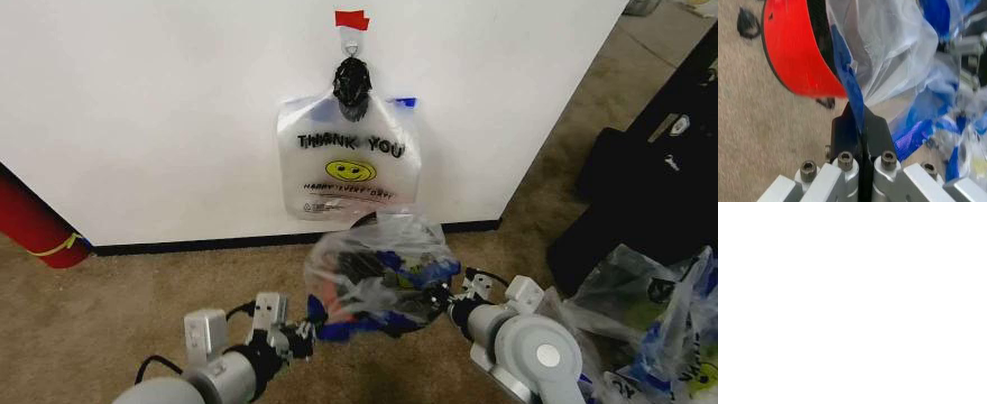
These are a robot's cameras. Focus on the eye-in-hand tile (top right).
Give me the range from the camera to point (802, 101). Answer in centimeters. 48.7
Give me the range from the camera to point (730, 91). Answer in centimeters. 39.1
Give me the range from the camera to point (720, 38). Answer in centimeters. 40.6
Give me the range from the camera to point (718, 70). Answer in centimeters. 38.7
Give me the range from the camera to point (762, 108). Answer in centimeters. 42.1
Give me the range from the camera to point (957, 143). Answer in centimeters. 64.1
